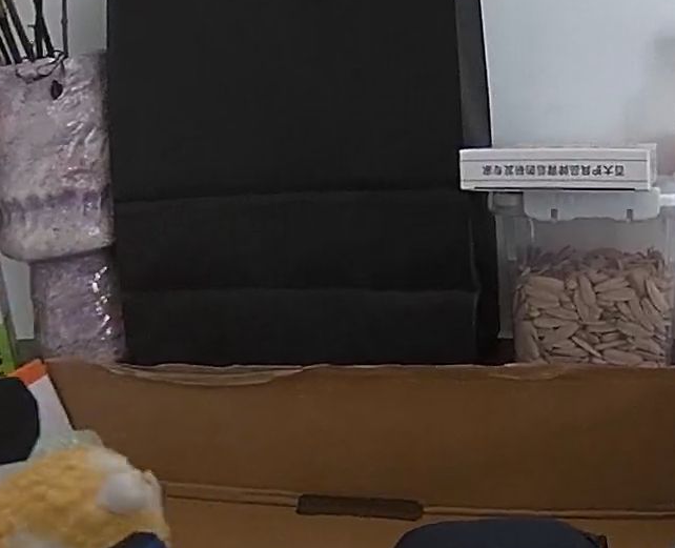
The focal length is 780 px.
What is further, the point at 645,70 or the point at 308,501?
the point at 645,70

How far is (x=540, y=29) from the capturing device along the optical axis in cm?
52.7

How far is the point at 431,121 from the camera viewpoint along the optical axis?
448 millimetres

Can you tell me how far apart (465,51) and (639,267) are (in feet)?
0.537

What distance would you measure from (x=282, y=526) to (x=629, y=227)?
25.4cm

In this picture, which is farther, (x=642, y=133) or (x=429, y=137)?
(x=642, y=133)

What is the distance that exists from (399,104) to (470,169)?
0.085m

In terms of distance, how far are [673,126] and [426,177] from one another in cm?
19.7

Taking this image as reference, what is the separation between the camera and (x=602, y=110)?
52.7 centimetres

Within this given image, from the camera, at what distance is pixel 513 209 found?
442 millimetres

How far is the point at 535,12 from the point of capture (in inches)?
20.67

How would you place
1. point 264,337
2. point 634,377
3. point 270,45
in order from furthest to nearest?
1. point 264,337
2. point 270,45
3. point 634,377

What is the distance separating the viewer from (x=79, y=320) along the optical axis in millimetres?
577

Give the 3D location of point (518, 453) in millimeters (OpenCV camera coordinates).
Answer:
(75, 74, 313)

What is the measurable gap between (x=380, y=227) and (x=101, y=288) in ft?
0.759

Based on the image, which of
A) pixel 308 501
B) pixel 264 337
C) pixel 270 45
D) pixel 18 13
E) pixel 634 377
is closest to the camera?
pixel 634 377

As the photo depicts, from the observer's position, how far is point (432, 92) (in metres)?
0.444

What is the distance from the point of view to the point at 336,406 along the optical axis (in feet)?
1.086

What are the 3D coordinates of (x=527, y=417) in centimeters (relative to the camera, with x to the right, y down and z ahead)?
(7.7, 5.8, 30.8)

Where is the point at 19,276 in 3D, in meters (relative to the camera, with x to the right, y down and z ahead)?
(-0.265, -0.003, 0.614)

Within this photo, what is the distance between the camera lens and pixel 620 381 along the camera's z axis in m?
0.292

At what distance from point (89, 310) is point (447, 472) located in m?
0.351
